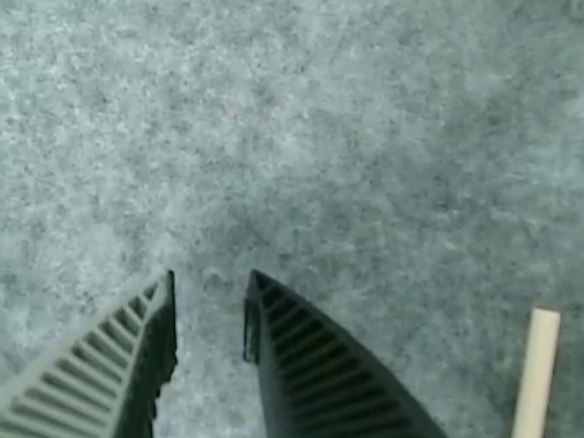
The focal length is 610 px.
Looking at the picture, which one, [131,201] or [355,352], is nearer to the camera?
[355,352]

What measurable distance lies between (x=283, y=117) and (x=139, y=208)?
0.04m

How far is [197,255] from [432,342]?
58mm

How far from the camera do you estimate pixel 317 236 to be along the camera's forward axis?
0.14 m

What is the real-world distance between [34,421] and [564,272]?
0.12 meters

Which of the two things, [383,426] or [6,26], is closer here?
[383,426]

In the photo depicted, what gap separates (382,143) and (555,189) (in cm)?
4.1

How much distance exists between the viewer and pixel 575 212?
0.482ft

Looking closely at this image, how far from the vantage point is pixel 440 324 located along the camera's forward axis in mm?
146

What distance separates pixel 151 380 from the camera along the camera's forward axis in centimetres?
10.6

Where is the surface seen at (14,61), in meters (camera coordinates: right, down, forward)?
(-0.069, -0.039, 0.146)

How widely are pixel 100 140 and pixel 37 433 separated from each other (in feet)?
0.26

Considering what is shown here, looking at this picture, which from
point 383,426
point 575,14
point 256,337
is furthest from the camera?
point 575,14

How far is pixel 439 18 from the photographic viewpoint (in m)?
0.14

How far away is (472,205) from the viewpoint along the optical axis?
0.15 m

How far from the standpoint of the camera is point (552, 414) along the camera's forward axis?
148 millimetres

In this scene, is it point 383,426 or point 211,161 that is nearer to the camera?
point 383,426

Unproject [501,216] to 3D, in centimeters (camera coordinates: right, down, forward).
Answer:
(4.8, -0.1, 14.6)

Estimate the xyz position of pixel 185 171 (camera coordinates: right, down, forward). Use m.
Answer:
(-0.025, -0.011, 0.143)

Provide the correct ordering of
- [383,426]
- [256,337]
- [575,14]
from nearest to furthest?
[383,426] < [256,337] < [575,14]

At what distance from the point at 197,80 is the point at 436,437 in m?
0.10

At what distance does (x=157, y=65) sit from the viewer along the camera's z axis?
0.468 ft

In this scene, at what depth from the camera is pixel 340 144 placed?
142 mm
